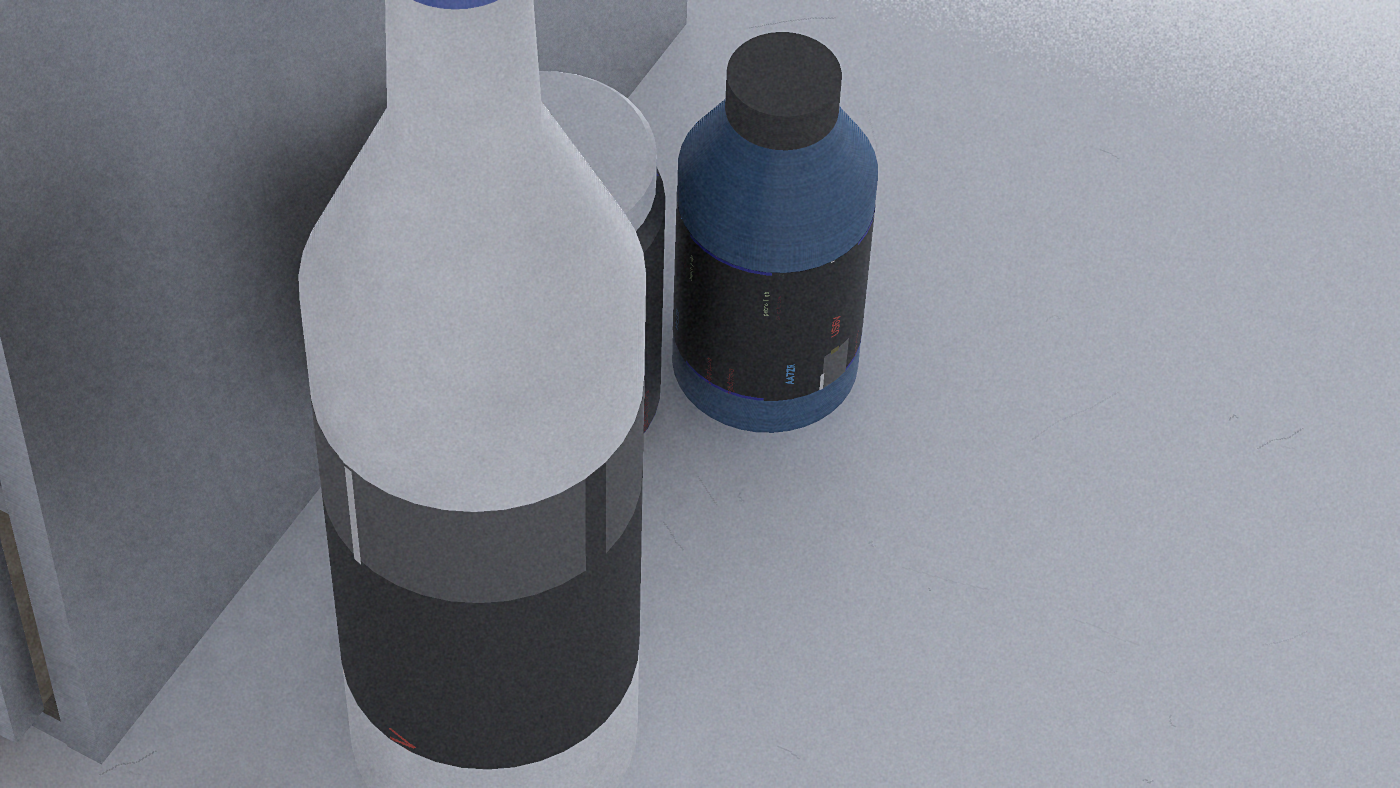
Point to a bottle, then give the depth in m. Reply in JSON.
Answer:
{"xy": [773, 241], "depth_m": 0.845}

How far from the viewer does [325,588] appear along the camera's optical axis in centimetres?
87.5

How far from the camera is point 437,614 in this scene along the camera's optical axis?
742mm

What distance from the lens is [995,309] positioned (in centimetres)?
94.1

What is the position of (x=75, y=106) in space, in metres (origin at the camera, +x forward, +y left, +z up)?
(0.685, 0.133, 0.061)

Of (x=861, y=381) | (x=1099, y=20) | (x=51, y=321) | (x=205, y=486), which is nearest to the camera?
(x=51, y=321)

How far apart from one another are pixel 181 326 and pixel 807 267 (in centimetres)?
17.4

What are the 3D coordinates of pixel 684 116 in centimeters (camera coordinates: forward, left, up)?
(98.4, 0.5, 8.5)

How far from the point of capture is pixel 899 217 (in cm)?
96.1

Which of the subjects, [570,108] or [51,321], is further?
[570,108]

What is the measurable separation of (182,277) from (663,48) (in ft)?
0.891

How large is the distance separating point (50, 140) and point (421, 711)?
0.584ft

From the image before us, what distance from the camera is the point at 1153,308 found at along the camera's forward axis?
3.092 ft

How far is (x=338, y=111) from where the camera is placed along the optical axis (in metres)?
0.804

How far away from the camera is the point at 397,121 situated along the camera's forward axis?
25.60 inches

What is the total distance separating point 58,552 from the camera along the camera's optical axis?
30.14 inches

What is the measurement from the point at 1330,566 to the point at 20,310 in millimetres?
379

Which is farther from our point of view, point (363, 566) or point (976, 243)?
point (976, 243)
